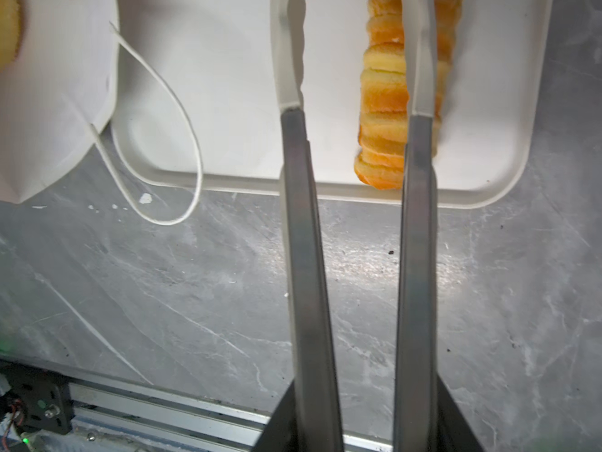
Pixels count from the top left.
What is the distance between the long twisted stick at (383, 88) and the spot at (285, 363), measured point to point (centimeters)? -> 23.7
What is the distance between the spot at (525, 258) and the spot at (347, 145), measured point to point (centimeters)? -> 14.5
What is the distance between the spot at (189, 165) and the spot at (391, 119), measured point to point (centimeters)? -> 17.6
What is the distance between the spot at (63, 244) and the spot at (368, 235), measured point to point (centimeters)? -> 30.6
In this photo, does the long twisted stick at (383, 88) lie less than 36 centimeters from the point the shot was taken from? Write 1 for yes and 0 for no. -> 1
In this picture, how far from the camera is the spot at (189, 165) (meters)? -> 0.273
